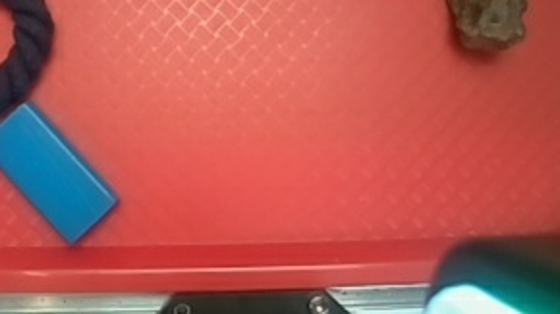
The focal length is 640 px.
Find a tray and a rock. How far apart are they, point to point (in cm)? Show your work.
Tray: pixel (192, 255), depth: about 28.8 cm
Rock: pixel (491, 14), depth: about 28.3 cm
Gap across the image: about 17.3 cm
Depth gap = 28.8 - 28.3 = 0.5 cm
Straight-line distance = sqrt(gap across the image^2 + depth gap^2) = sqrt(17.3^2 + 0.5^2) = 17.3 cm
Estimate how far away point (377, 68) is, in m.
0.304
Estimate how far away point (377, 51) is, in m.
0.304
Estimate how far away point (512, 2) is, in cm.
28.1
